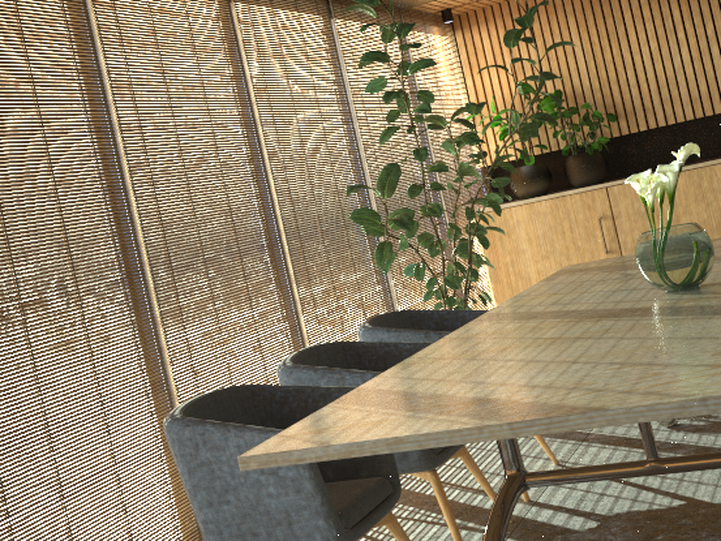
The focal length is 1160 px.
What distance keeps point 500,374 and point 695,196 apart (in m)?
6.50

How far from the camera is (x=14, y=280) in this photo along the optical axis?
4.62 meters

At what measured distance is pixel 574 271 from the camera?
20.3 feet

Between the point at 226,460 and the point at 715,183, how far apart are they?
256 inches

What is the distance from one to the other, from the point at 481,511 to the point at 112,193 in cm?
227

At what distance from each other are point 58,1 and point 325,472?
2465 millimetres

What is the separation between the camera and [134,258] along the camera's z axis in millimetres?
5413

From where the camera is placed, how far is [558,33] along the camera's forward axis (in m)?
10.3

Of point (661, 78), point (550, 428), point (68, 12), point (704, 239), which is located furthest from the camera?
point (661, 78)

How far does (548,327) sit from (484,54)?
22.1ft

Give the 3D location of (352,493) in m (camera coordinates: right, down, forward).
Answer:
(-0.03, 0.79, 4.18)

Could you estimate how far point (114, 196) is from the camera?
5.34m

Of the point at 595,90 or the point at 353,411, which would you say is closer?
the point at 353,411

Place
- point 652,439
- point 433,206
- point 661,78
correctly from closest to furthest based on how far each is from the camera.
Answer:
point 652,439, point 433,206, point 661,78

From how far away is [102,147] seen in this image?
5313 mm

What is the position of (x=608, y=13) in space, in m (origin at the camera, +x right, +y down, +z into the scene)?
(2.18, -2.26, 10.12)

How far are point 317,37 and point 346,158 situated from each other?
0.93m

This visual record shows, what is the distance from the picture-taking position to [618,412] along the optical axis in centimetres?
267

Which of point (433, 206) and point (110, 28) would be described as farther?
point (433, 206)

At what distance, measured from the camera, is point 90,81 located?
5321mm

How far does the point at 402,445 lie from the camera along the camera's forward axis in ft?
9.47

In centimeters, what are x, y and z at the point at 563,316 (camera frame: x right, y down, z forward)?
(78, 17, 449)
